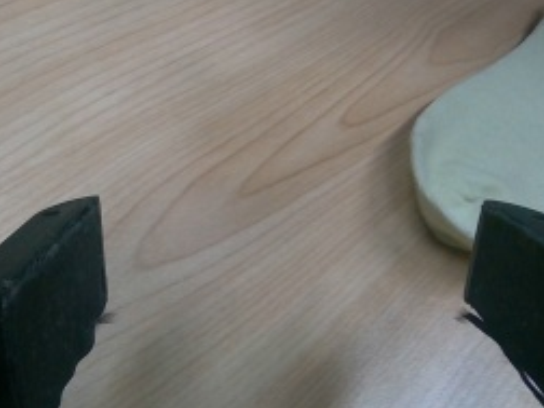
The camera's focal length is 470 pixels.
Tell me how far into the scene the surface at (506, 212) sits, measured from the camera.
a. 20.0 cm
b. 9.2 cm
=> b. 9.2 cm
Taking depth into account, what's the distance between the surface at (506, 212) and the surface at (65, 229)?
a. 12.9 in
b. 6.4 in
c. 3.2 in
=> c. 3.2 in
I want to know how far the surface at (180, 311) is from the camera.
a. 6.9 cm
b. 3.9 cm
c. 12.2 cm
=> c. 12.2 cm
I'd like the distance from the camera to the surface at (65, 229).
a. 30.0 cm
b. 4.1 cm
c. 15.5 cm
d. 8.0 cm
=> d. 8.0 cm
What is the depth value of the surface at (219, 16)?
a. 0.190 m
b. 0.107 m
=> a. 0.190 m
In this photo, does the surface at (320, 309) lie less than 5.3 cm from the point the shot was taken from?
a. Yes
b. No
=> b. No
